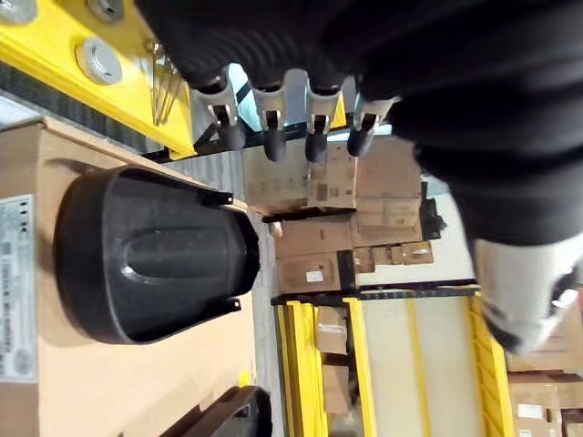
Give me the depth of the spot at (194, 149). 34.1 in
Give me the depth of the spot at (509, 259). 3.9 in
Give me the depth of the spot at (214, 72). 3.6 in
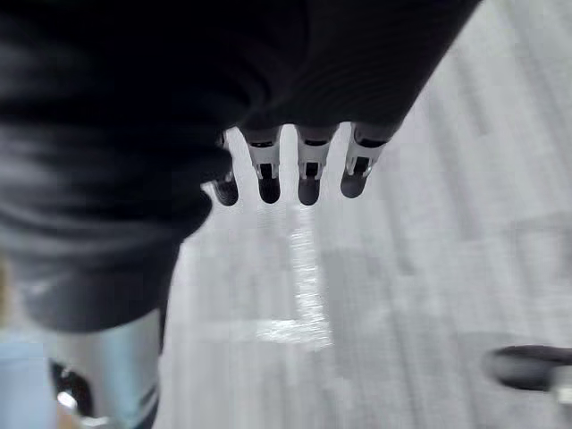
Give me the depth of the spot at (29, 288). 3.9 in
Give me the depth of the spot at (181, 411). 31.8 in
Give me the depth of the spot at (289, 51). 2.7 in
